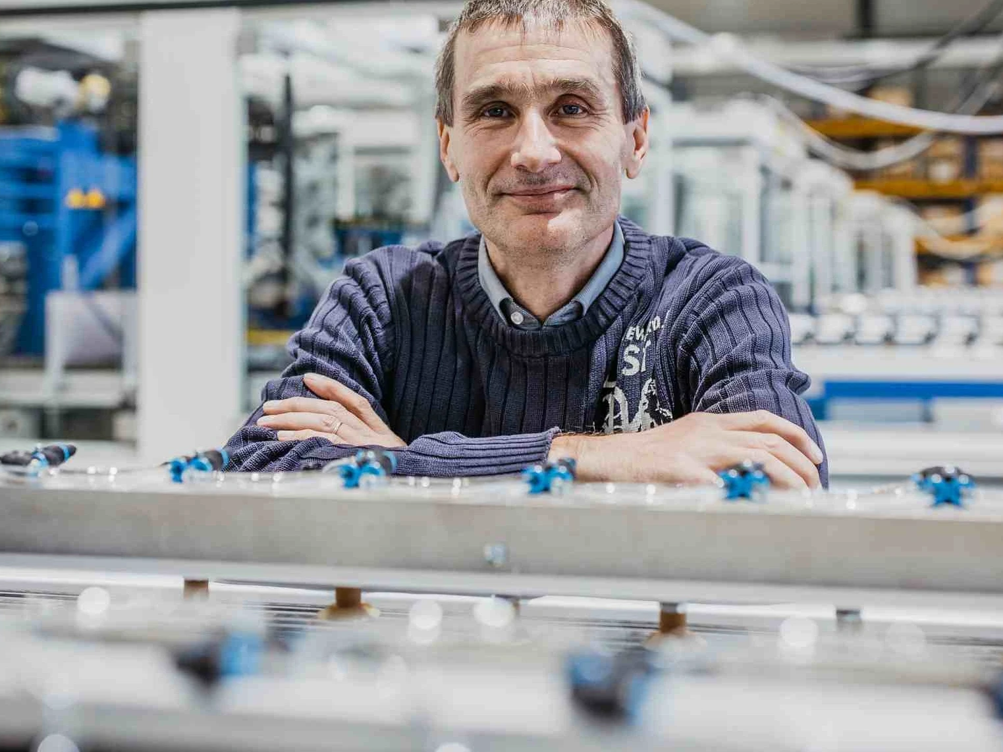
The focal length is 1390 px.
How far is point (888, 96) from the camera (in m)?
12.141
